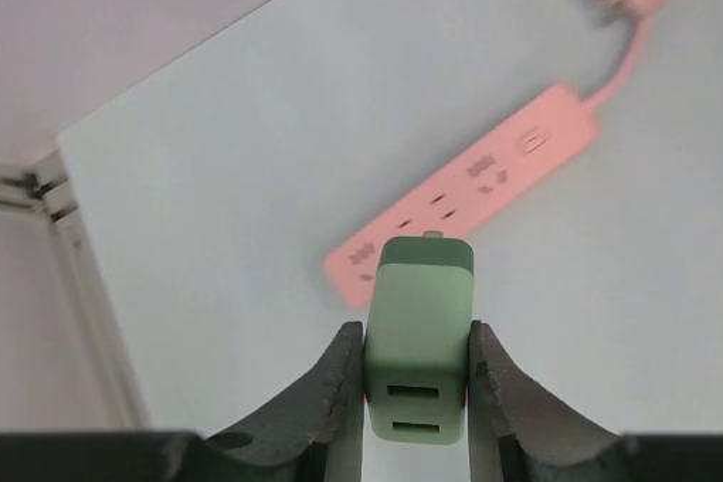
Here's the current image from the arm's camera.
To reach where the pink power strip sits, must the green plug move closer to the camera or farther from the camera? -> farther
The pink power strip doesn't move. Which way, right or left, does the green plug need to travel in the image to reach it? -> right
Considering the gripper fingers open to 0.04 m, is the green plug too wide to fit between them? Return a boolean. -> false
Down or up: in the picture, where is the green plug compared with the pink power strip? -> down
